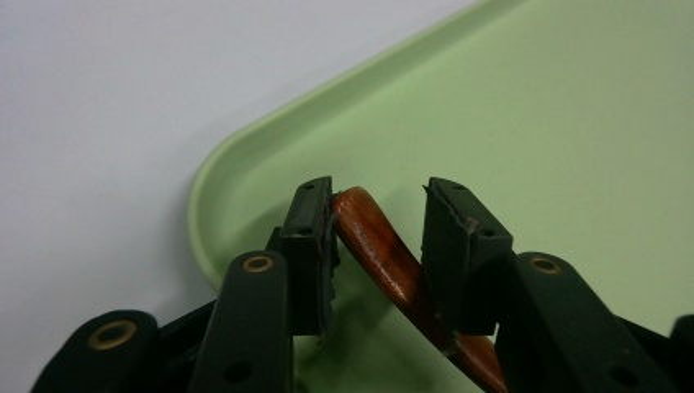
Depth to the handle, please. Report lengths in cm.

9.1 centimetres

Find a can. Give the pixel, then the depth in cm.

The camera can't see the can from here.

